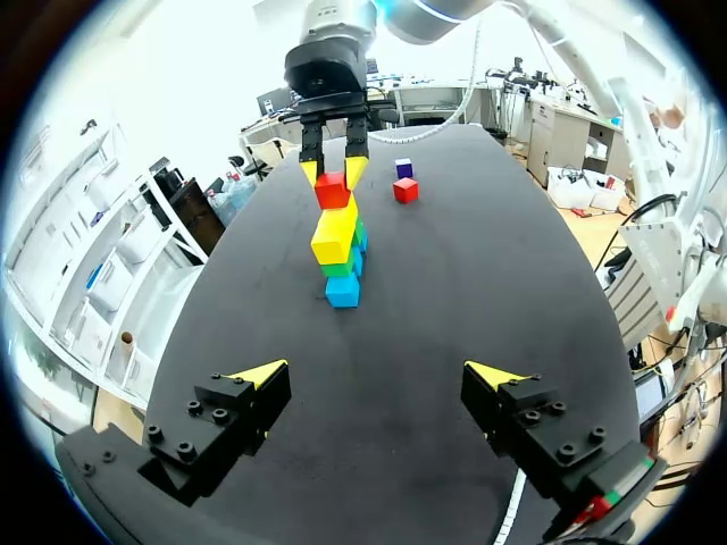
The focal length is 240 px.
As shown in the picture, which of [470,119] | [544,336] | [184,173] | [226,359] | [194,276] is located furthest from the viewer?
[470,119]

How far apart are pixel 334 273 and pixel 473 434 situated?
0.215 m

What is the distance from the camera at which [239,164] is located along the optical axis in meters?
1.853

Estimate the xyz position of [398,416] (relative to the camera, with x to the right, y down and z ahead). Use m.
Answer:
(0.021, 0.125, 0.191)

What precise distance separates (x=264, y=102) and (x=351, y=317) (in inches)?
132.50

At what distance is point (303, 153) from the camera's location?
0.759ft

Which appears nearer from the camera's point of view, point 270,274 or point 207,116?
point 270,274

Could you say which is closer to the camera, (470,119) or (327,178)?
(327,178)

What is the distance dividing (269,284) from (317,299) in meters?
0.090

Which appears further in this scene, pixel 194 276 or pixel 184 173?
pixel 184 173

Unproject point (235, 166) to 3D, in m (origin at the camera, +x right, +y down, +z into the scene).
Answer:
(-1.350, -1.089, 1.859)

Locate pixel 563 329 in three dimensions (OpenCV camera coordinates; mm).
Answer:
(211, 57, 201)

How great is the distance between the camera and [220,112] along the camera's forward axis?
6.165ft

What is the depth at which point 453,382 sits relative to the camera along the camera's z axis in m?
0.201

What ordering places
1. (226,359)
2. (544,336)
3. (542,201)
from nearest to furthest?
(544,336), (226,359), (542,201)

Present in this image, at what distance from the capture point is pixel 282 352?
0.254 metres

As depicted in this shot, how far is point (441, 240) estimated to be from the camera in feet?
1.056

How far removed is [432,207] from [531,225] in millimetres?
166

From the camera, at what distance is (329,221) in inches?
9.50

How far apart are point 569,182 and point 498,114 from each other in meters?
1.261

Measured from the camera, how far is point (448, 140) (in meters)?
0.566

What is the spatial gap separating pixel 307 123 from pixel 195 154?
2.586 m

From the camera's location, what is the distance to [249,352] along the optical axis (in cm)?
26.0
